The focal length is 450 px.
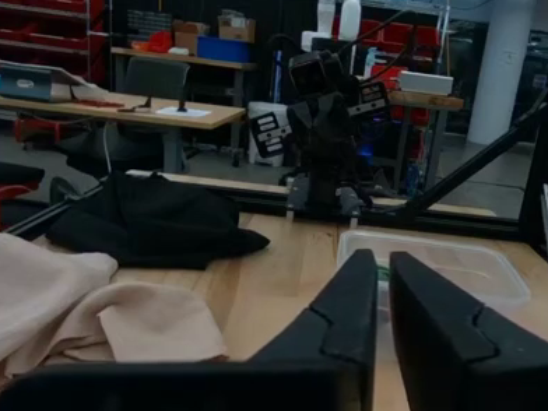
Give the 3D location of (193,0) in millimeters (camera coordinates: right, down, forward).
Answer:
(-867, -2262, 5123)

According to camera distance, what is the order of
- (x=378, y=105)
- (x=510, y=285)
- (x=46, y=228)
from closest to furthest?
(x=510, y=285), (x=378, y=105), (x=46, y=228)

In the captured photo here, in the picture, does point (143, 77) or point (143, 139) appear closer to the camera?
point (143, 139)

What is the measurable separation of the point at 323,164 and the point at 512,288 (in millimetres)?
408

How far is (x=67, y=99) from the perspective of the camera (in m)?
2.616

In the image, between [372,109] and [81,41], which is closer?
[372,109]

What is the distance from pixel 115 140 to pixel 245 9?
3.023 meters

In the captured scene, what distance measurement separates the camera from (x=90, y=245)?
609 mm

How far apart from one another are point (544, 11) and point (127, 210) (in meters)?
5.586

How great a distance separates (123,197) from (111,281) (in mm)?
192

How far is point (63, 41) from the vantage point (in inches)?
211.49

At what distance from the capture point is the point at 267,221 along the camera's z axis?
77.2 centimetres

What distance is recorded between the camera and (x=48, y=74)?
2476 mm

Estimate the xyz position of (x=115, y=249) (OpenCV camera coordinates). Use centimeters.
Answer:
(-19.5, 5.5, 60.3)

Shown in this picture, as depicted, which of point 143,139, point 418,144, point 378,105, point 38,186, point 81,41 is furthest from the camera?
point 81,41

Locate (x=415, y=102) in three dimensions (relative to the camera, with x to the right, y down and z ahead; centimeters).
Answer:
(83.1, -60.2, 254.9)

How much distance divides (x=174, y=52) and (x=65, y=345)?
5.001m

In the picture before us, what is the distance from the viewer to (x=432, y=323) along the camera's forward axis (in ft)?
0.228

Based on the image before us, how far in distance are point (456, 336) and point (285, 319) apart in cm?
43.1

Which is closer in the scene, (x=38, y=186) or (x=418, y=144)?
(x=38, y=186)

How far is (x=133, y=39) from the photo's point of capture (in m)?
5.300

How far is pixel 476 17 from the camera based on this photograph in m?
4.847

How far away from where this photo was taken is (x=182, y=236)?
0.602 metres
